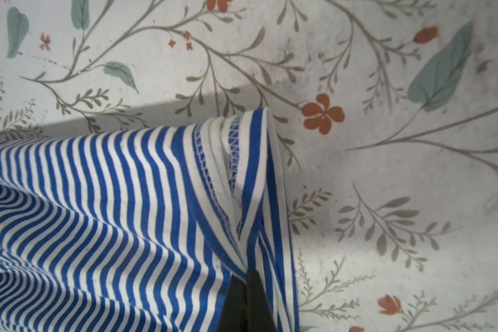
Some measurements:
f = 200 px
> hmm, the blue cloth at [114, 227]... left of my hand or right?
Left.
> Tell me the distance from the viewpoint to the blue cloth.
13.9 centimeters.
